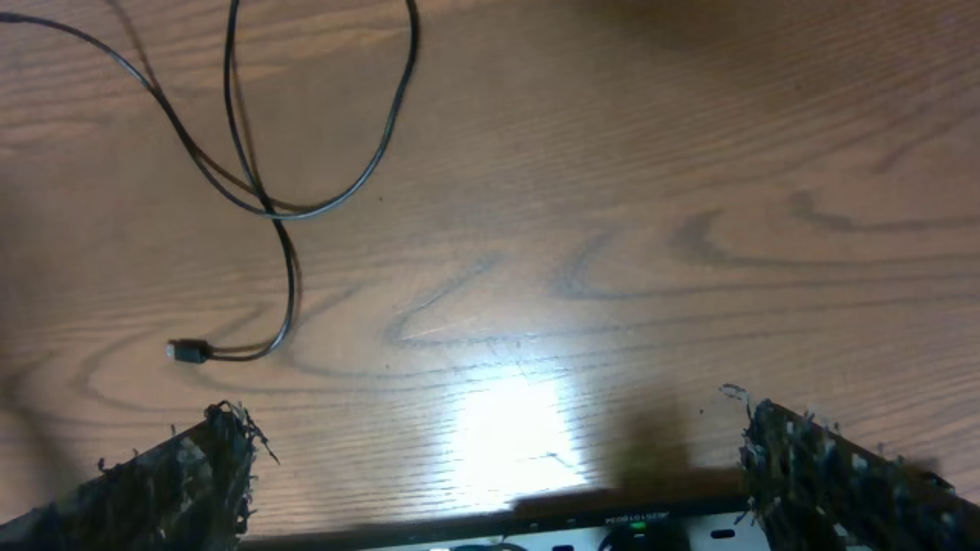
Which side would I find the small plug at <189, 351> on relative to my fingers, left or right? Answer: left
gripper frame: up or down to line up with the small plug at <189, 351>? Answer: down
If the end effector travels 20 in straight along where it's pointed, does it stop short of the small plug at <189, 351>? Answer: no
